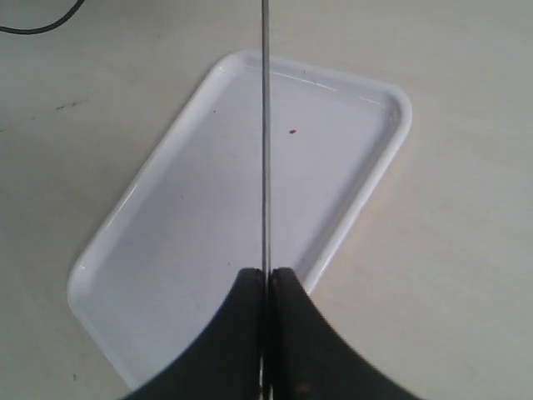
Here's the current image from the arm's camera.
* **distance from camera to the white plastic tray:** 0.323 meters
